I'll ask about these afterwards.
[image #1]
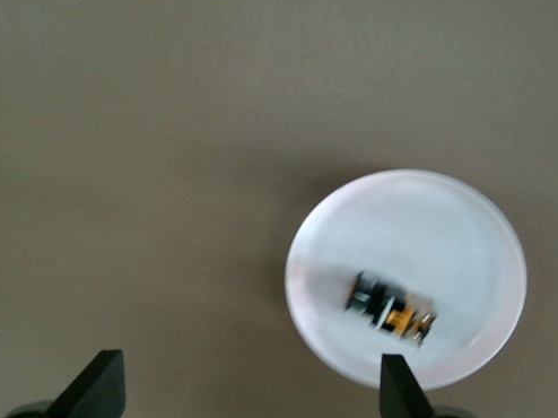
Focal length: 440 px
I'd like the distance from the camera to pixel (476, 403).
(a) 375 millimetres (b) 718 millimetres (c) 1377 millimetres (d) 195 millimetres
a

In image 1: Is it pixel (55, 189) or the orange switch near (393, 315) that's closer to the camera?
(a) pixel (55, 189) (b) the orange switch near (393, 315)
b

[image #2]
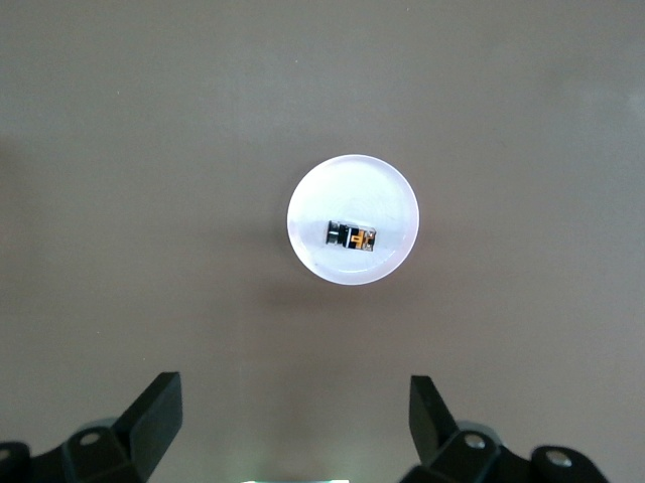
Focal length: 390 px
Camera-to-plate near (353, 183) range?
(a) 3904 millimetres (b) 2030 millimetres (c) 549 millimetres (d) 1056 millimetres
c

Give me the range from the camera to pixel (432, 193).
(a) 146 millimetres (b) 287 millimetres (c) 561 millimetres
c

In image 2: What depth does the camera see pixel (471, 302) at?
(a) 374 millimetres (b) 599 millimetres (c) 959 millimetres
b

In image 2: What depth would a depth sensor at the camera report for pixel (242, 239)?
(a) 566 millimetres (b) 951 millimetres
a

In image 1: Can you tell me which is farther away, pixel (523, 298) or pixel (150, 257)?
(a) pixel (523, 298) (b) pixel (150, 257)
b

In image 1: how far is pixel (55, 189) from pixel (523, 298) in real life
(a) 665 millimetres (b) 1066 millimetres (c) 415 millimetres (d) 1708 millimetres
c

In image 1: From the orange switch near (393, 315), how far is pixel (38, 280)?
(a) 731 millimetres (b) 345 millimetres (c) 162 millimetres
b

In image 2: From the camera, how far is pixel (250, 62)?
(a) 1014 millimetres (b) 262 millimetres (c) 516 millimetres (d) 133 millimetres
c

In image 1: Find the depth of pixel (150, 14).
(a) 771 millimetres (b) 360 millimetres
b

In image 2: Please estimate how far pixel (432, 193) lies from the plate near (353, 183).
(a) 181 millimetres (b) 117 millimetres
b

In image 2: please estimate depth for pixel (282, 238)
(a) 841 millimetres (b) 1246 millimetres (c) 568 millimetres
c

